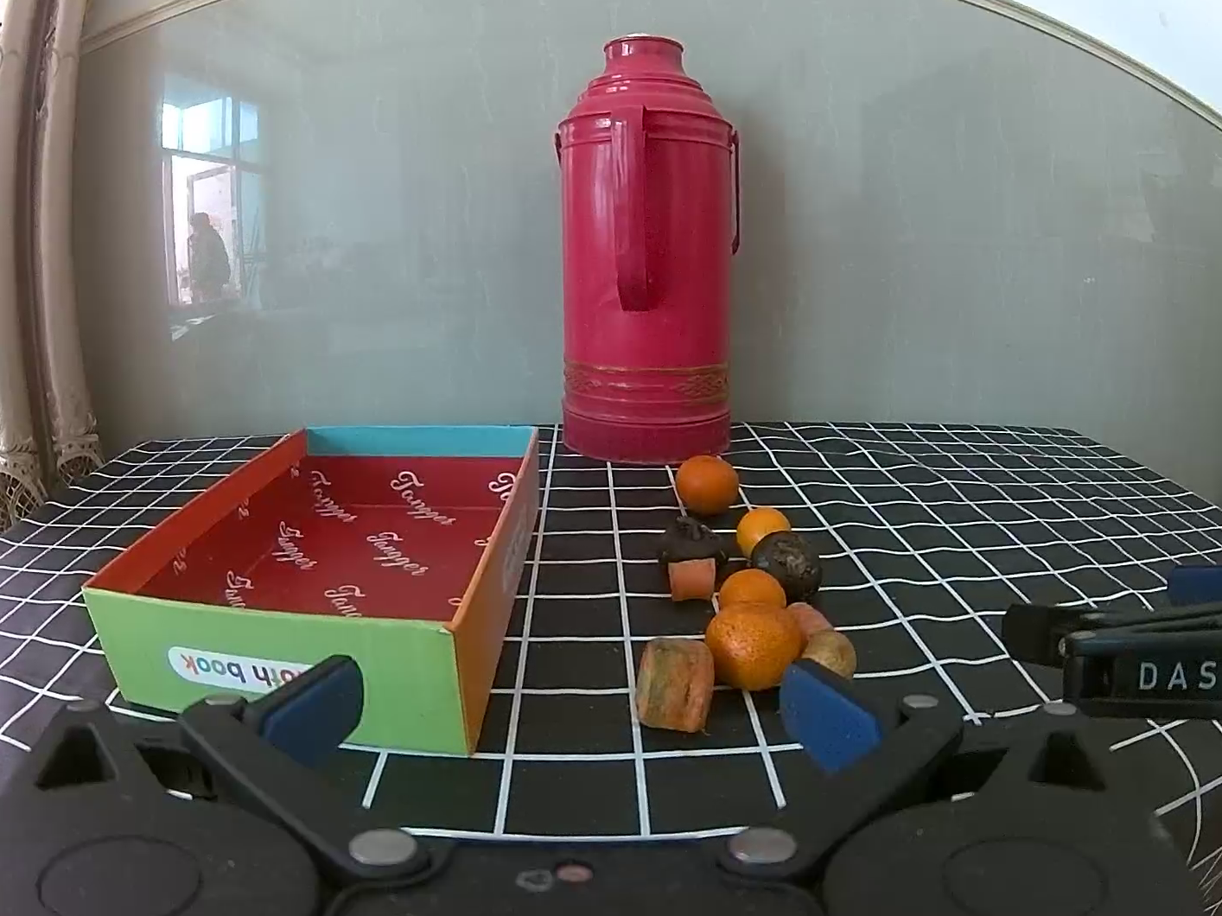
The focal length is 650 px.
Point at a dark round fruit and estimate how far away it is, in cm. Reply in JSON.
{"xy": [780, 553], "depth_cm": 31.3}
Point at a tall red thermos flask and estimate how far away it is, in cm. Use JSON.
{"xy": [646, 148], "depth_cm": 42.3}
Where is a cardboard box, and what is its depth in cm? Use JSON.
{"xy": [382, 545], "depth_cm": 37.7}
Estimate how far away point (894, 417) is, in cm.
65.3
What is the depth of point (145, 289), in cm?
60.0
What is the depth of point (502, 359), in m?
0.638
